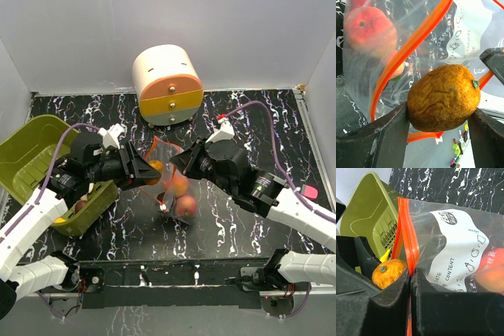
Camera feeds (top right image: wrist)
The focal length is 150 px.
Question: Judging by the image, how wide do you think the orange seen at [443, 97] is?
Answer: 6.3 cm

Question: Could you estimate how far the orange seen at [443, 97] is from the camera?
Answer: 10.8 cm

